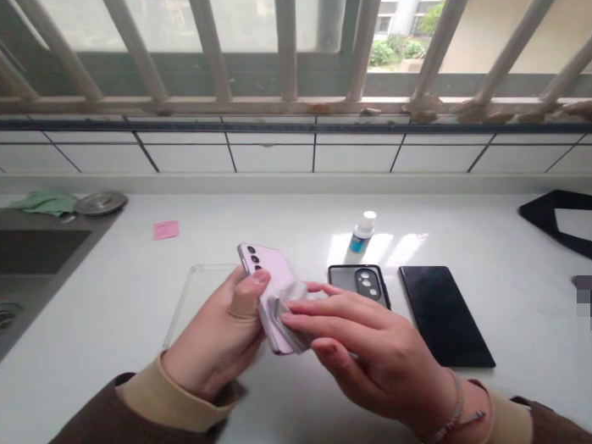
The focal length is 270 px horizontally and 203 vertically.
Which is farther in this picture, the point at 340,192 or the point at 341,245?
the point at 340,192

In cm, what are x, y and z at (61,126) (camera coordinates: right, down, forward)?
(-37.9, -20.7, 44.0)

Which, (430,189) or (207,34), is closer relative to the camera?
(207,34)

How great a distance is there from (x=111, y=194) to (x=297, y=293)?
47.2 cm

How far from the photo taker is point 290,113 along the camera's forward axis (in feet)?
1.359

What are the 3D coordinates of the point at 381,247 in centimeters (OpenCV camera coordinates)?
(13.8, 5.5, 43.8)

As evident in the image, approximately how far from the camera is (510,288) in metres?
0.377

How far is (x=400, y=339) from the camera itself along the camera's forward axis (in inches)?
8.26

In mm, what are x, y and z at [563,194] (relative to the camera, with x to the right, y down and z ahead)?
(518, -70, 513)

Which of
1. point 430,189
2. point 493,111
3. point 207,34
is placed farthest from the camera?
point 430,189

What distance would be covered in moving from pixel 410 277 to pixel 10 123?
2.298ft

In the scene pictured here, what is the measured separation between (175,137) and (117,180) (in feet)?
0.606

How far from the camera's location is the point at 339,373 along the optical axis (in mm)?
200

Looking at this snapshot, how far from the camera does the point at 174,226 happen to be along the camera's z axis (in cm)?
48.3

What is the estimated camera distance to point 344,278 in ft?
1.297

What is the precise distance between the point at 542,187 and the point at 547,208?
53 millimetres

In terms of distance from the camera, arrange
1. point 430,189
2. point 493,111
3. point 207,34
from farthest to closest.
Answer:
point 430,189 → point 493,111 → point 207,34

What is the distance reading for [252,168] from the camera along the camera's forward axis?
51.2 centimetres

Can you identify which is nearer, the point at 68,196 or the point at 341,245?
the point at 341,245

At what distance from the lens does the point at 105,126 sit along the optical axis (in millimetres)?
438

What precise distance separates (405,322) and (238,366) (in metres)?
0.158

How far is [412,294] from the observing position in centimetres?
37.2

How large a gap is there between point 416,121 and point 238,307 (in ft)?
1.417
